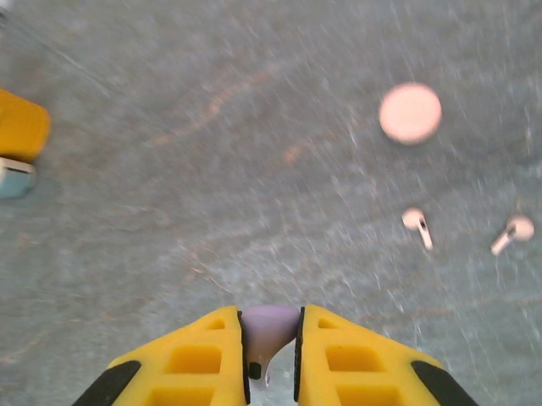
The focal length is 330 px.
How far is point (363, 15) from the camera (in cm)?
33.2
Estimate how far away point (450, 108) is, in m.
0.283
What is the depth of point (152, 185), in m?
0.379
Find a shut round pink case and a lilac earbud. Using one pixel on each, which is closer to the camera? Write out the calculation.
Shut round pink case: pixel (410, 112), depth ≈ 27.4 cm
Lilac earbud: pixel (269, 324), depth ≈ 8.3 cm
Comparison: 8.3 < 27.4
Answer: lilac earbud
